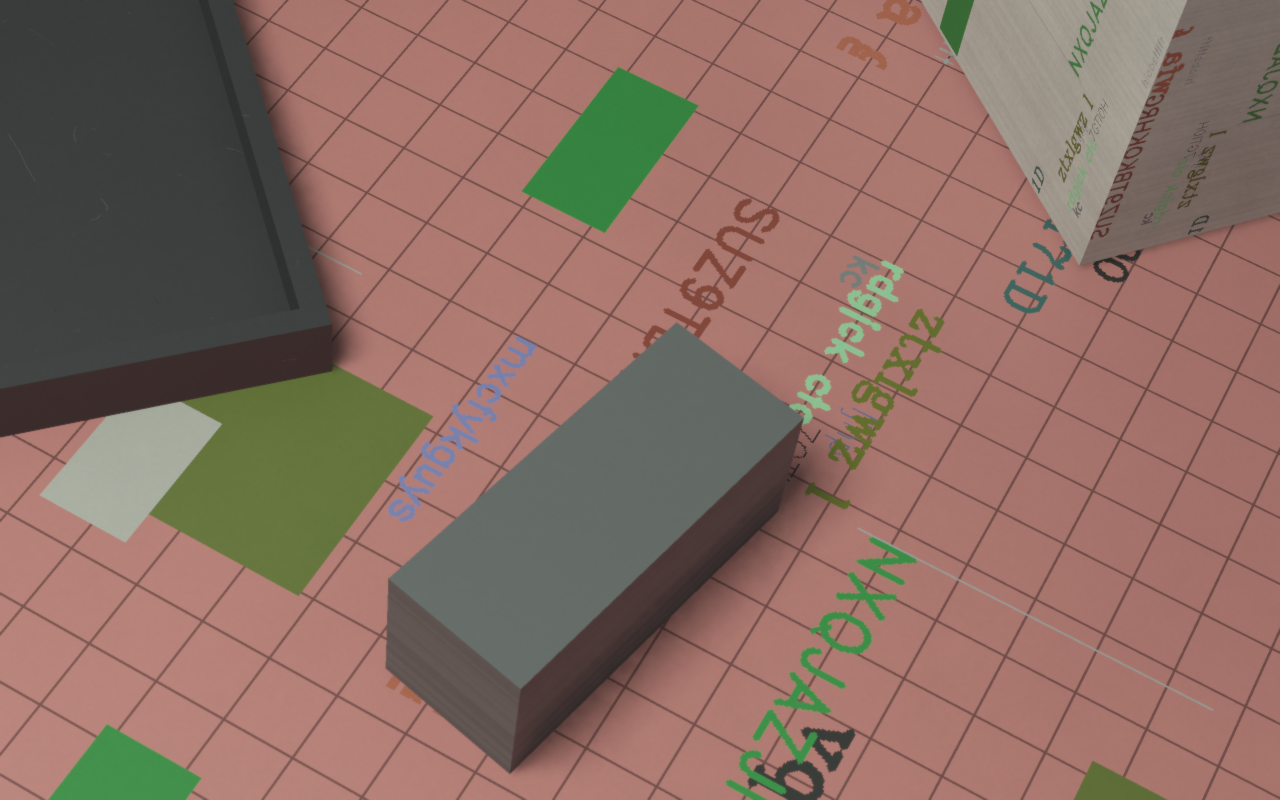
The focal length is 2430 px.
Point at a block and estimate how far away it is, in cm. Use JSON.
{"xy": [589, 545], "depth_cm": 34.4}
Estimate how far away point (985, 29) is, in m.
0.426
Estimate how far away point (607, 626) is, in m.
0.345
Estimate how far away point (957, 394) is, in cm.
39.8
